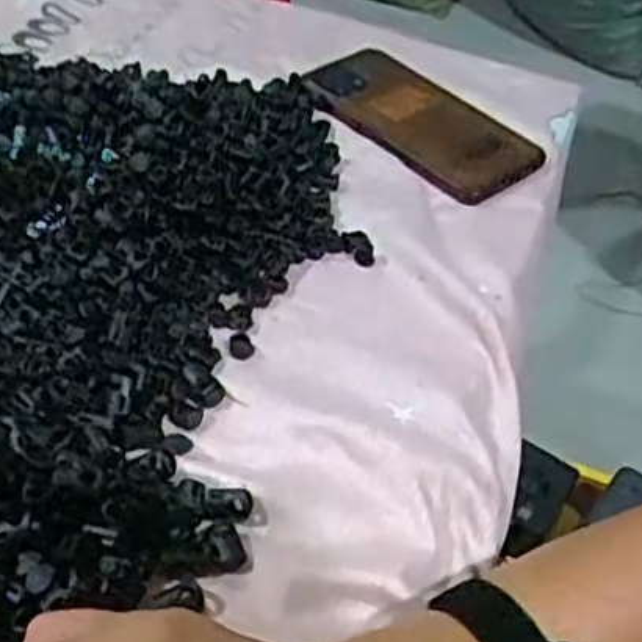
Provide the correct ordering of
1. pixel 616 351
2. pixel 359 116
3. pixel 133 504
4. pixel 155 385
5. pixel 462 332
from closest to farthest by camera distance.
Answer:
pixel 133 504, pixel 155 385, pixel 462 332, pixel 359 116, pixel 616 351

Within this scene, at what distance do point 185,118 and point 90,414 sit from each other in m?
0.200

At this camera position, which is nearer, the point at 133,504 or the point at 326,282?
the point at 133,504

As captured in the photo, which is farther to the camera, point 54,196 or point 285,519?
point 54,196

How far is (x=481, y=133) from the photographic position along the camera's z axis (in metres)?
0.614

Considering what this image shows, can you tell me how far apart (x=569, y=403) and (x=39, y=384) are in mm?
923

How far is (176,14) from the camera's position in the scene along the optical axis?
69.4cm

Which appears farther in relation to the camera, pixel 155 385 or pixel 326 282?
pixel 326 282

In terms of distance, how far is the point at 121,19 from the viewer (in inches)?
27.43

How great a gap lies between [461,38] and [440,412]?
185.1 centimetres

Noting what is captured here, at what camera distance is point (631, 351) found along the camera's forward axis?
1.200 meters

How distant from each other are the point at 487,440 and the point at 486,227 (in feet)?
0.522

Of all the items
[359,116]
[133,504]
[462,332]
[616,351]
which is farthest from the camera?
[616,351]

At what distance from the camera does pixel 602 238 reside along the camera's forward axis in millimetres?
1377

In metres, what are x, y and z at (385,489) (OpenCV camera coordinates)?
(0.029, 0.075, 0.404)

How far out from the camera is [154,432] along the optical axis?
0.413 meters

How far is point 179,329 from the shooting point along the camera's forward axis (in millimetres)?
456

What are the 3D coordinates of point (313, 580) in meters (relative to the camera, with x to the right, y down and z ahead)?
(-0.003, 0.107, 0.369)

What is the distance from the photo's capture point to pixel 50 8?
2.278 feet

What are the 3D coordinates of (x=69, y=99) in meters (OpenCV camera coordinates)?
(-0.144, -0.126, 0.537)

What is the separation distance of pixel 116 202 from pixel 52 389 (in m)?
0.126

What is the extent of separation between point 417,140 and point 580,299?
2.479 feet

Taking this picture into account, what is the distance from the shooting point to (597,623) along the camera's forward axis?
0.309 meters
